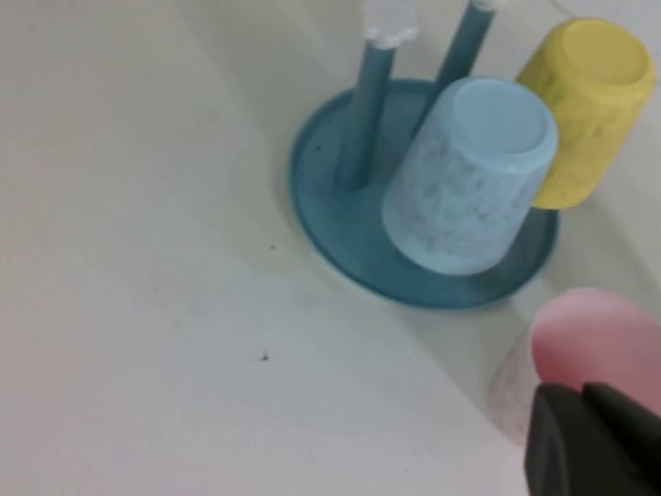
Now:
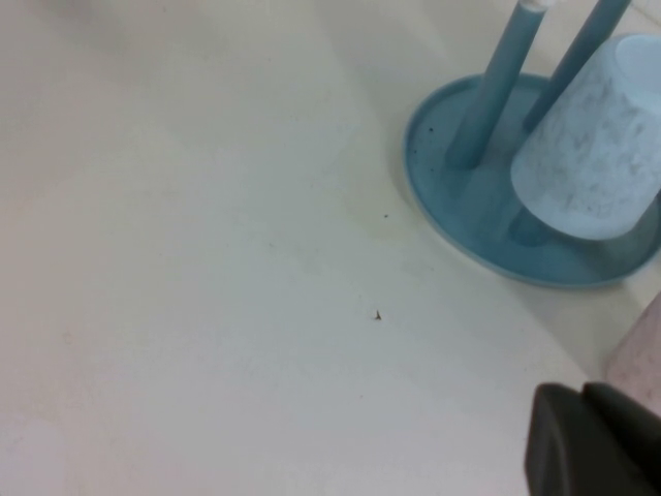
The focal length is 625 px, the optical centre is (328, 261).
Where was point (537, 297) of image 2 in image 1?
[424, 321]
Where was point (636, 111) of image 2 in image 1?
[473, 168]
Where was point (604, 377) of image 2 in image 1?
[488, 404]
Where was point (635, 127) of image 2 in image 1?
[476, 182]
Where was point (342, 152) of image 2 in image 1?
[226, 183]
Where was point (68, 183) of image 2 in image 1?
out of view
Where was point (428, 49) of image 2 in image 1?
[316, 55]
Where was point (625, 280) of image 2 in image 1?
[511, 298]
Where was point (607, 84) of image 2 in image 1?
[445, 139]
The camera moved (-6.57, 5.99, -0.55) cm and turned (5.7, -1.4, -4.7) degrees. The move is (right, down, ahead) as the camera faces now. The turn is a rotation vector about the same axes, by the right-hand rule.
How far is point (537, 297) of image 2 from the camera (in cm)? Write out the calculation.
Match in image 1: (424, 321)
Lens distortion: small
Without the rotation = (424, 321) rotated by (-5.7, 1.4, 4.7) degrees = (433, 393)
Parallax in x = 433 - 537 = -104 px
Pixels from centre = 433 - 328 = 105 px
Depth = (focal length * move right - pixels from centre * move ahead) / parallax = (625 * (-6.57) - 105 * (-0.55)) / (-104) = (-4106.25 - (-57.75)) / (-104) = -4048.5 / (-104) = 38.9 cm
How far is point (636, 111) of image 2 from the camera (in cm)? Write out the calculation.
Match in image 1: (473, 168)
Lens distortion: small
Without the rotation = (473, 168) rotated by (-5.7, 1.4, 4.7) degrees = (492, 243)
Parallax in x = 492 - 636 = -144 px
Pixels from centre = 492 - 328 = 164 px
Depth = (focal length * move right - pixels from centre * move ahead) / parallax = (625 * (-6.57) - 164 * (-0.55)) / (-144) = (-4106.25 - (-90.2)) / (-144) = -4016.05 / (-144) = 27.9 cm
